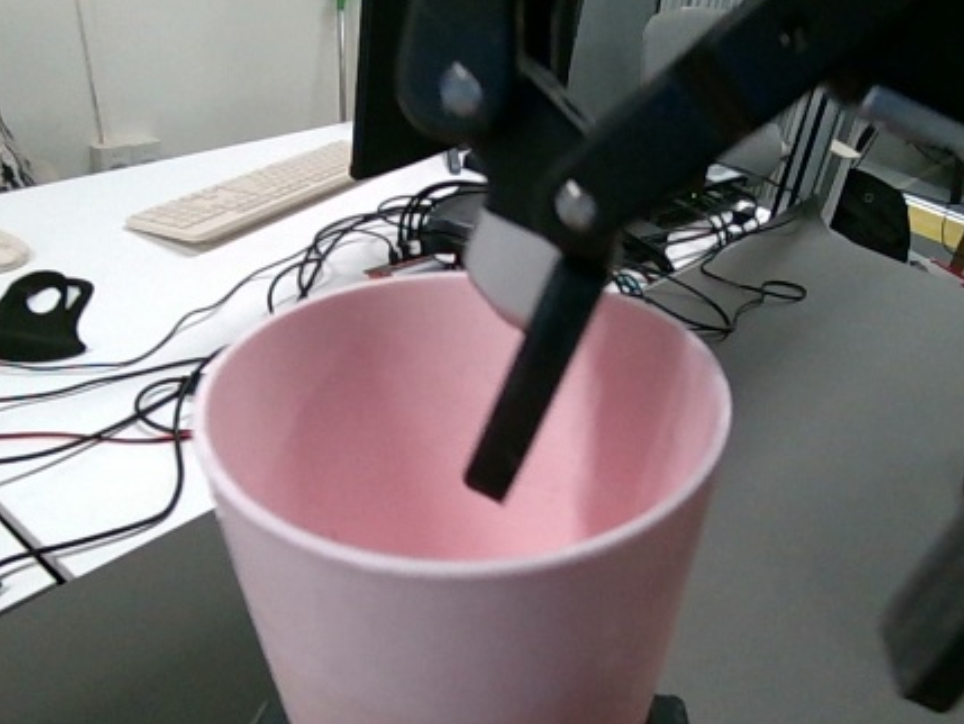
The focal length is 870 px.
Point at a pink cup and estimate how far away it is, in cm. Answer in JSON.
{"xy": [466, 646], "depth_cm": 9.4}
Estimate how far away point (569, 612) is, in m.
0.096
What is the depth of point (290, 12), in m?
2.444
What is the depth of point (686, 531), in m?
0.104
